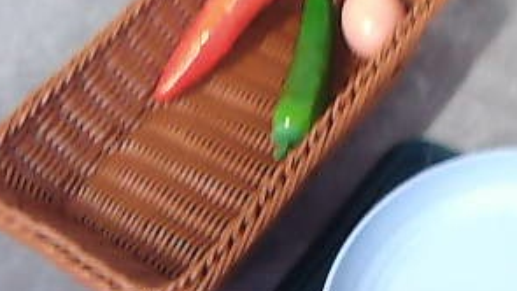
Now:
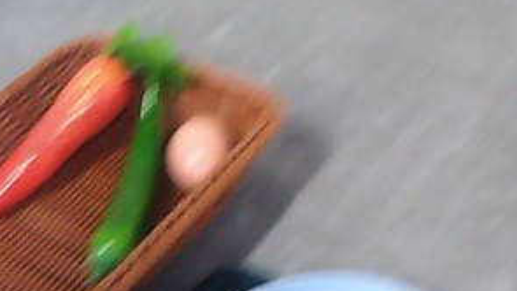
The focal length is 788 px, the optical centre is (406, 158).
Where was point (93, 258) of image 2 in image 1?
[278, 131]
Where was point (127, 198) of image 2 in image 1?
[306, 70]
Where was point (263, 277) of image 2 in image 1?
[447, 150]
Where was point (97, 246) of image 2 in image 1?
[280, 119]
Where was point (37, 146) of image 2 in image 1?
[215, 18]
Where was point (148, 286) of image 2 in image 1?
[332, 159]
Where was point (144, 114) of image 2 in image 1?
out of view
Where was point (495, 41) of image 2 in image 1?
out of view
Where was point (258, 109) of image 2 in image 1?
out of view
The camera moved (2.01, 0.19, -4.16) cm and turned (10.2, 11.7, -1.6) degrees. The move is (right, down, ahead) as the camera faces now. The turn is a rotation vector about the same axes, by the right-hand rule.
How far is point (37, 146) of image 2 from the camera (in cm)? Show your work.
Same point in image 1: (215, 18)
Lens distortion: small
With the camera's turn undone = (215, 18) rotated by (-10.2, -11.7, 1.6) degrees = (40, 147)
Shift in x = 40 - 37 = 3 px, too small to triangulate
Depth by eye ~ 54.6 cm
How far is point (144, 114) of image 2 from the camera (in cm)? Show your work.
Same point in image 1: out of view, so can't triangulate
Depth by eye ~ 57.4 cm
